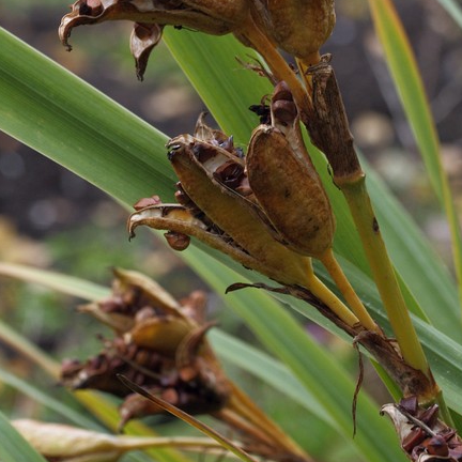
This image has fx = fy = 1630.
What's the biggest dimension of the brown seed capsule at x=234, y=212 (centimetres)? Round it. 5 centimetres
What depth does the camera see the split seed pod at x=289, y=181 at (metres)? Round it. 0.40 metres
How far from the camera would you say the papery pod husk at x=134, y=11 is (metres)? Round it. 0.39 metres
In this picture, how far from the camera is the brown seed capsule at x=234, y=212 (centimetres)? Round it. 41 centimetres
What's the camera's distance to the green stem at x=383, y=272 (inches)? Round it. 17 inches
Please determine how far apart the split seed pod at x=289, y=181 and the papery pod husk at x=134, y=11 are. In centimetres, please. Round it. 6 centimetres
